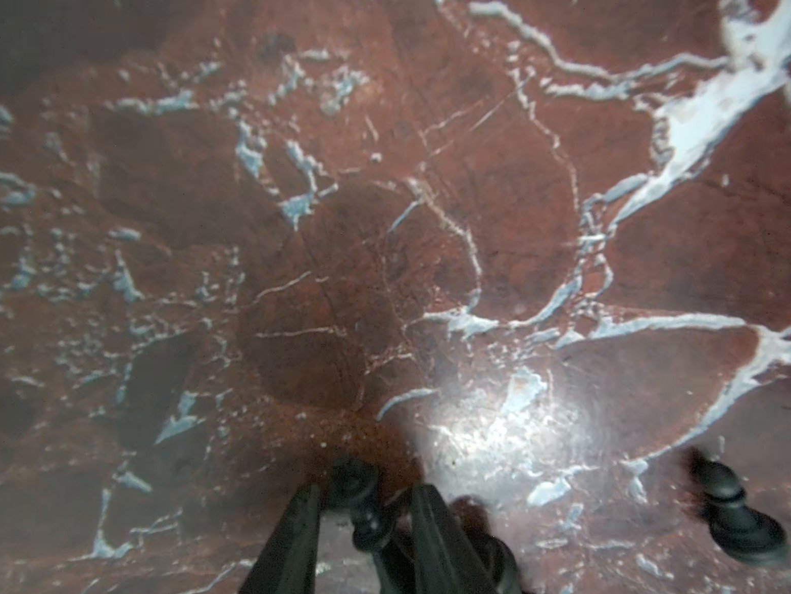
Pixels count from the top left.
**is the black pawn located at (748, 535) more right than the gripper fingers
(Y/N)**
Y

